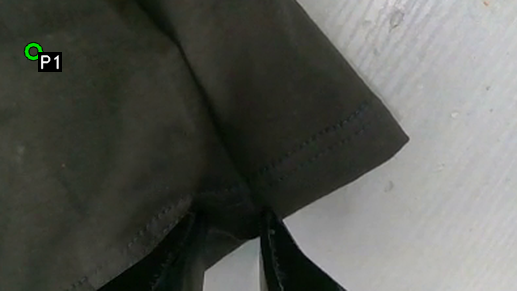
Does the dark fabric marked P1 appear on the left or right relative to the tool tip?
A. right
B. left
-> B.
